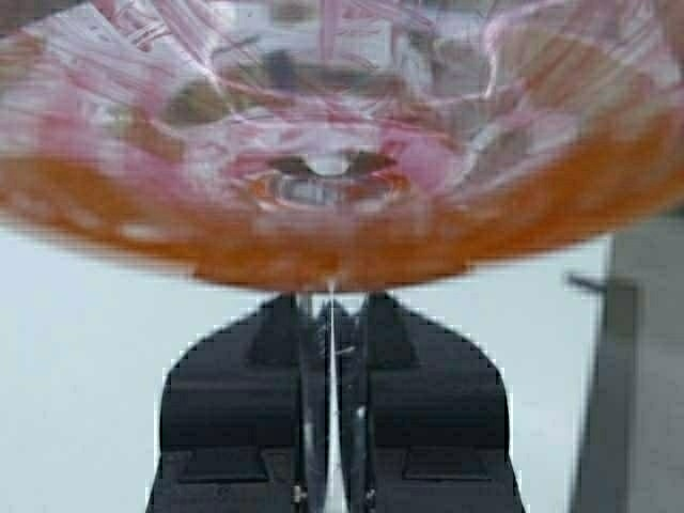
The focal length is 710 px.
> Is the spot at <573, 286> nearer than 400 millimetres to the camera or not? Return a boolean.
False
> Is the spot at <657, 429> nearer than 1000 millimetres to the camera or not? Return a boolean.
False
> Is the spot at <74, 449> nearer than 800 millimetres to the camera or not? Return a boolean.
True
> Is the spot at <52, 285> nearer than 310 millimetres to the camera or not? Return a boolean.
False
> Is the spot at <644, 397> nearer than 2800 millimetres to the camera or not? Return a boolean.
True
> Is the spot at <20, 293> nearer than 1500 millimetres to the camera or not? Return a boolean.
True
